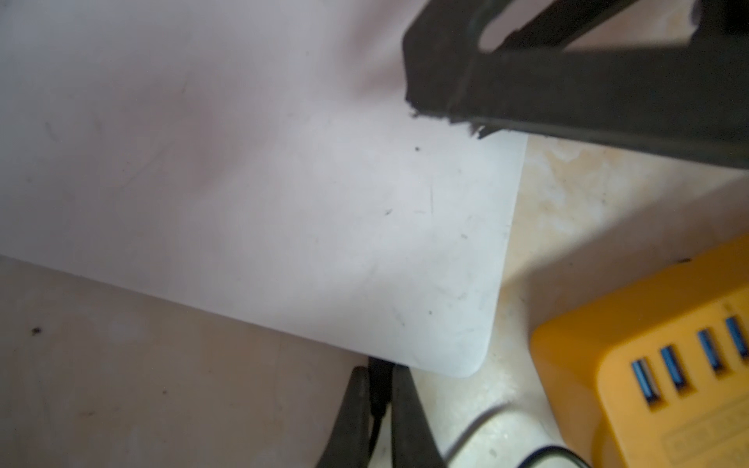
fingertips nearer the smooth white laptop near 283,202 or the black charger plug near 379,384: The black charger plug.
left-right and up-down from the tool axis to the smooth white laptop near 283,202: 3.3 cm to the left and 5.5 cm up.
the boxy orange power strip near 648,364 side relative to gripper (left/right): Right.
